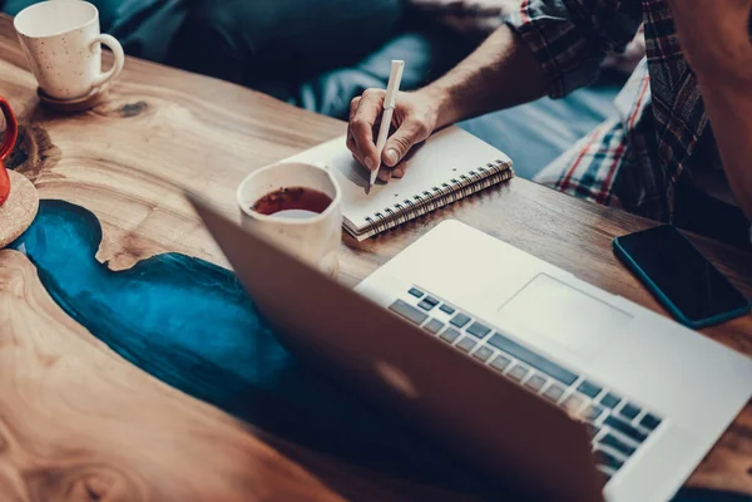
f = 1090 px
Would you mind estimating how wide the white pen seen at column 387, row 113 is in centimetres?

approximately 1 cm

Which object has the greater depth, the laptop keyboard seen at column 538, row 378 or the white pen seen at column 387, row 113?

the white pen

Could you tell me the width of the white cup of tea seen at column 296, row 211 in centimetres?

approximately 8 cm

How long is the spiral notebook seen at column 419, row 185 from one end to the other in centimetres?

approximately 22 cm

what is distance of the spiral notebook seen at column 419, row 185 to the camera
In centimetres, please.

approximately 110 cm

